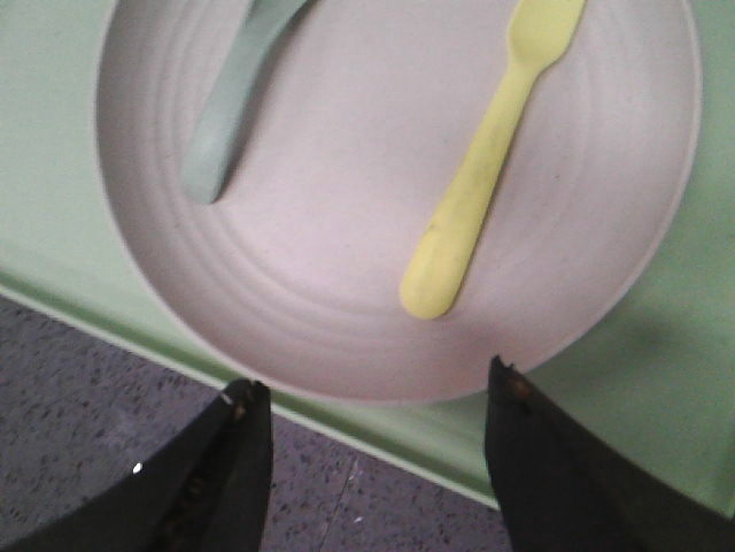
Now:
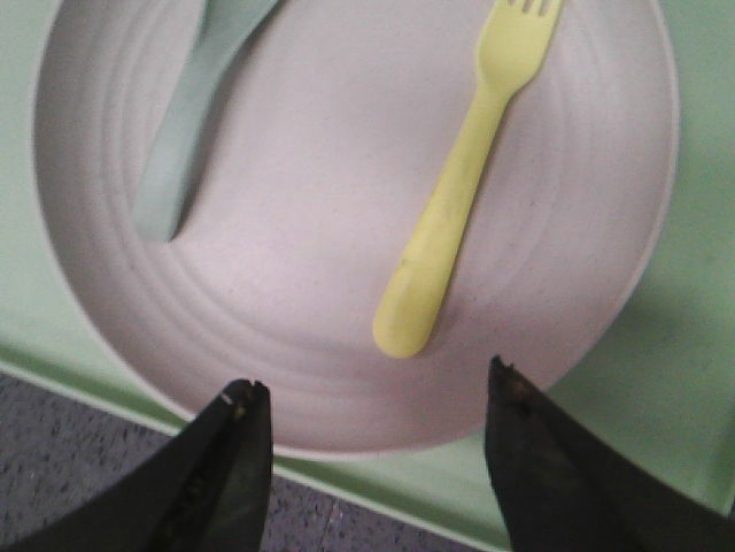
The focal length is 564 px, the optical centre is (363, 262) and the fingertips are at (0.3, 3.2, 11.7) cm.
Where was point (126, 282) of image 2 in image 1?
[172, 237]
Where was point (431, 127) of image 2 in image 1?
[463, 101]
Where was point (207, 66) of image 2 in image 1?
[255, 38]
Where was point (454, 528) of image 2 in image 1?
[472, 486]
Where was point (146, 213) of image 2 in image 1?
[193, 174]
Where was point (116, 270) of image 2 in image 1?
[163, 226]
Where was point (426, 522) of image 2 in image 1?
[445, 479]
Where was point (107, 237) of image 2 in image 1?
[156, 196]
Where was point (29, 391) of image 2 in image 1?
[75, 338]
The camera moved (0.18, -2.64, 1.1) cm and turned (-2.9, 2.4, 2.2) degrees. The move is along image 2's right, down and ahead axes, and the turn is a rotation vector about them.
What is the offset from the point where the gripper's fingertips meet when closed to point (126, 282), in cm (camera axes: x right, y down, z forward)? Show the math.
In image 1: (172, 237)
Lens distortion: small
Corrected for the turn = (172, 237) rotated by (2.9, -2.4, -2.2) degrees = (143, 216)
Disparity in y = 216 - 282 = -66 px
Pixels from centre = 216 - 262 = -46 px
Depth = (focal length × move down - pixels from centre × move ahead) / disparity = (564 × (-2.64) - (-46) × 1.1) / (-66) = (-1488.96 - (-50.6)) / (-66) = -1438.36 / (-66) = 21.8 cm
Right of the camera = (x - centre x) × depth / focal length = (126 - 363) × 21.8 / 564 = -9.2 cm
Down from the camera = (y - centre y) × depth / focal length = (282 - 262) × 21.8 / 564 = 0.8 cm
From the fingertips = (right, down, depth) - fingertips = (-9.2, 0.8, 21.8) - (0.3, 3.2, 11.7) = (-9.5, -2.4, 10.1) cm
Would closing now pinch that exact spot? no
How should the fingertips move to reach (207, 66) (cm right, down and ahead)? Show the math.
In image 1: (255, 38)
Lens distortion: small
Corrected for the turn = (255, 38) rotated by (2.9, -2.4, -2.2) degrees = (218, 7)
Disparity in y = 7 - 66 = -59 px
Pixels from centre = 7 - 262 = -255 px
Depth = (focal length × move down - pixels from centre × move ahead) / disparity = (564 × (-2.64) - (-255) × 1.1) / (-59) = (-1488.96 - (-280.5)) / (-59) = -1208.46 / (-59) = 20.5 cm
Right of the camera = (x - centre x) × depth / focal length = (207 - 363) × 20.5 / 564 = -5.7 cm
Down from the camera = (y - centre y) × depth / focal length = (66 - 262) × 20.5 / 564 = -7.1 cm
From the fingertips = (right, down, depth) - fingertips = (-5.7, -7.1, 20.5) - (0.3, 3.2, 11.7) = (-6.0, -10.3, 8.8) cm
Would closing now pinch that exact spot? no
